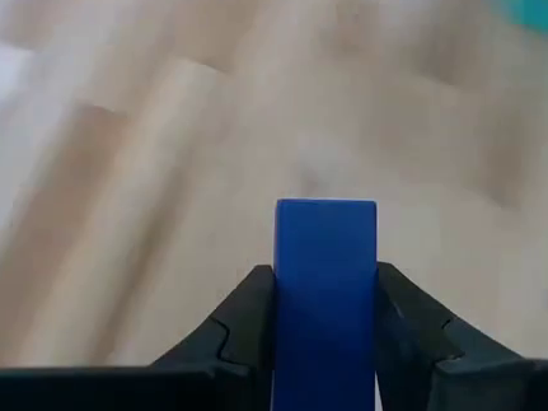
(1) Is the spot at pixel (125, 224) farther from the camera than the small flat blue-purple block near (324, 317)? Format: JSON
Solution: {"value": true}
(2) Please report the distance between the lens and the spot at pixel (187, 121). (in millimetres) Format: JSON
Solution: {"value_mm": 249}
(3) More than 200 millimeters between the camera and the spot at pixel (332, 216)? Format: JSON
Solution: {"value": false}
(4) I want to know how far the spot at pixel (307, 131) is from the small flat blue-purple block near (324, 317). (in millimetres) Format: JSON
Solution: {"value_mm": 168}
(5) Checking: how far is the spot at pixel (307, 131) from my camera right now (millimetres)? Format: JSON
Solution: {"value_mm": 247}
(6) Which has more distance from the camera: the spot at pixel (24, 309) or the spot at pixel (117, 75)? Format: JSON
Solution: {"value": "spot at pixel (117, 75)"}
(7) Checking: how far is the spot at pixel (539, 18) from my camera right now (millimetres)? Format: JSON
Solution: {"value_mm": 261}
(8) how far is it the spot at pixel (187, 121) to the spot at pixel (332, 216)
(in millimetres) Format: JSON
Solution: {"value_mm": 173}
